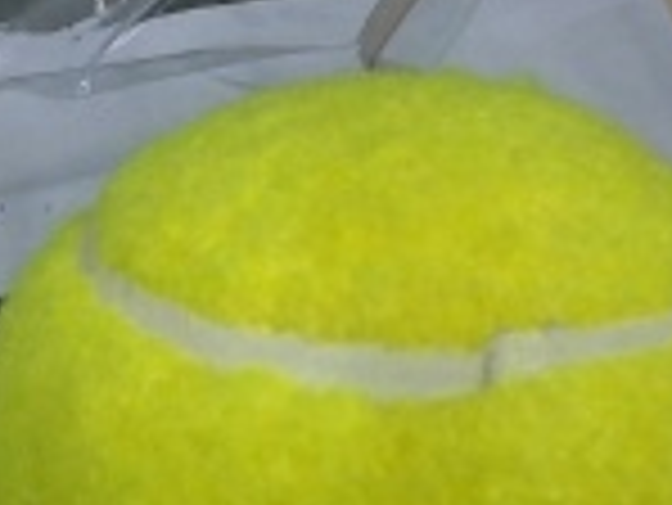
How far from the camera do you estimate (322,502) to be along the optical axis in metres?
0.057

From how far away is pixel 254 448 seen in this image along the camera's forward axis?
0.058 meters

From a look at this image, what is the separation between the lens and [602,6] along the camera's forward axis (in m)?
0.421

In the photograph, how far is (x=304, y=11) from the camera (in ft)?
1.261

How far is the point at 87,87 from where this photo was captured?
0.354m

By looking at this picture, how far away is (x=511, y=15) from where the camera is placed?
0.410 m

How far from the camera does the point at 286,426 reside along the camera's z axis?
2.30 inches

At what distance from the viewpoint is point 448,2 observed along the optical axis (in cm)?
40.4
